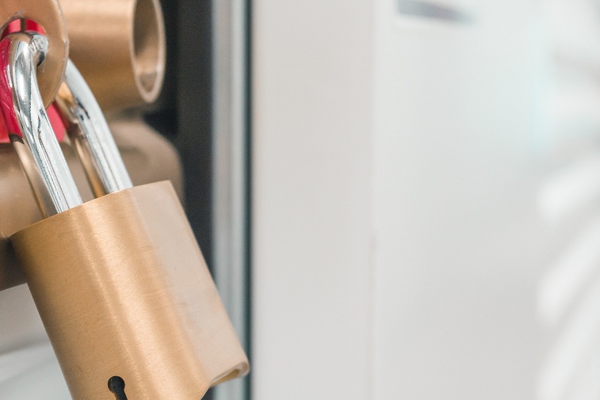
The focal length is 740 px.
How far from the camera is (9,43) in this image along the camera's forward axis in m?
0.27

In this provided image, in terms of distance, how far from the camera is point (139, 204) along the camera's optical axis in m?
0.27

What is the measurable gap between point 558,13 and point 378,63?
0.82 metres

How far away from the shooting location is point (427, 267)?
48 cm

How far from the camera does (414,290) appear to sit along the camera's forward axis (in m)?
0.46

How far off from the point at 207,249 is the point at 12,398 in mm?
124

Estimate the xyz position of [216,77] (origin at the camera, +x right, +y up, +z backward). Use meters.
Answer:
(-0.04, 0.07, -0.39)

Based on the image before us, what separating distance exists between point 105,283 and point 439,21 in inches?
12.9

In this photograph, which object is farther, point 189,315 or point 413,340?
point 413,340

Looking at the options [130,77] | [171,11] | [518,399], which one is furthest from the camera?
[518,399]

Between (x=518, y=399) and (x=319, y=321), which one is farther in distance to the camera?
(x=518, y=399)

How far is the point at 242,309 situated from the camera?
1.38 feet

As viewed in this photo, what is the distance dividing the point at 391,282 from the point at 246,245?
9 cm

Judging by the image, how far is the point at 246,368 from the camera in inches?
12.2

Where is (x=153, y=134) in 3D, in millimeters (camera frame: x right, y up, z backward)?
(-77, 35, -389)

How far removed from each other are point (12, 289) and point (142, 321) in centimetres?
8

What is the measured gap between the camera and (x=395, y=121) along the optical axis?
0.43 meters

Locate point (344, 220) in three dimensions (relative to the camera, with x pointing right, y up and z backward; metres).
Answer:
(0.02, -0.01, -0.40)

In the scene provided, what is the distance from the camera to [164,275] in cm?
27

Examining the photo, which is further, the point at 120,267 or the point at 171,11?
the point at 171,11

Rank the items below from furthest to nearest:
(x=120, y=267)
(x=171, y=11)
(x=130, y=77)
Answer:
(x=171, y=11) > (x=130, y=77) > (x=120, y=267)

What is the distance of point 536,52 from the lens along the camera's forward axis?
752 millimetres

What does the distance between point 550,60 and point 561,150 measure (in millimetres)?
325
